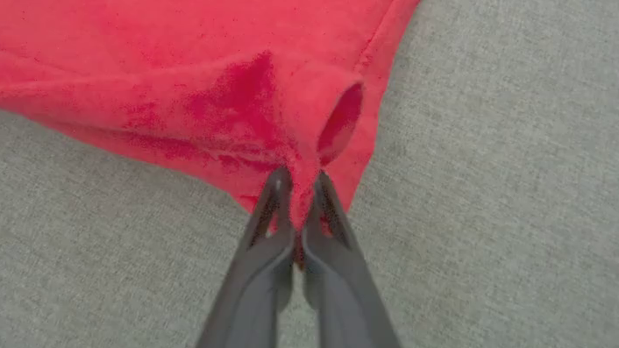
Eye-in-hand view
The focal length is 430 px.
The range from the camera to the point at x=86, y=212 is 17.4 centimetres.
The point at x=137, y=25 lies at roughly 18.7 centimetres from the camera.
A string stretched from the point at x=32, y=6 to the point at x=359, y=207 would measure 17.2 centimetres.
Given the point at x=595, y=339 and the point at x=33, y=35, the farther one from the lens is the point at x=33, y=35.
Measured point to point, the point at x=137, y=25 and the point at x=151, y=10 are 1.0 centimetres apart.
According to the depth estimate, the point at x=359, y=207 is 17.2 centimetres from the camera.
